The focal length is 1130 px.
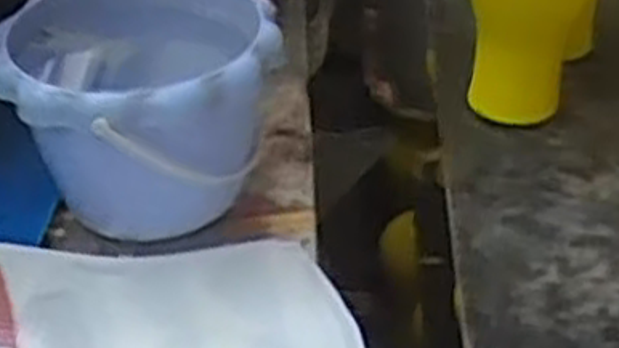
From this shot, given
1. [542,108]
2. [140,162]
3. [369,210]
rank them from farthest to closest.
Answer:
[369,210] → [542,108] → [140,162]

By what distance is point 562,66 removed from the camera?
1.000 m

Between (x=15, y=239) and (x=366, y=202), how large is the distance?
2.493 ft

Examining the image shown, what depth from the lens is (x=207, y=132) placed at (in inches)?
23.09

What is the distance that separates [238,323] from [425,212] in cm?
80.6

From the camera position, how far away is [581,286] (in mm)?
740

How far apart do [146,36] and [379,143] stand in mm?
433

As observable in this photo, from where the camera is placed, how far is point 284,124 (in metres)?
0.786

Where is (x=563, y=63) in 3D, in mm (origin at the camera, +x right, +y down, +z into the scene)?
(222, -97, 1006)

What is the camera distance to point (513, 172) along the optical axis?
851 millimetres

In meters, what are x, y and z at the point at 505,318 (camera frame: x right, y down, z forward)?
(0.122, 0.090, 0.711)

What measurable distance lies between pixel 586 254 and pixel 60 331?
36.4cm

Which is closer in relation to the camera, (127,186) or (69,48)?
(127,186)

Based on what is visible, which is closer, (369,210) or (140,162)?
(140,162)

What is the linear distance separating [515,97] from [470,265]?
0.316 metres

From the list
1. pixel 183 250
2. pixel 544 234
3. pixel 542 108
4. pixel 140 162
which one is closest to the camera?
pixel 140 162

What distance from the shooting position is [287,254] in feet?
2.097

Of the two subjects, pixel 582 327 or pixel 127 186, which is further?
pixel 582 327

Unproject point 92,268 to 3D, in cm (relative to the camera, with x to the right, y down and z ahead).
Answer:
(-12.1, 5.3, 62.6)

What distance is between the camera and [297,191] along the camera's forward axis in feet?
2.278

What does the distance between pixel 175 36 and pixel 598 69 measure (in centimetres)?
48.4

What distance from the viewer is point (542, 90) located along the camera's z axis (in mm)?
1027

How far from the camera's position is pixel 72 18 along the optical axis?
676mm
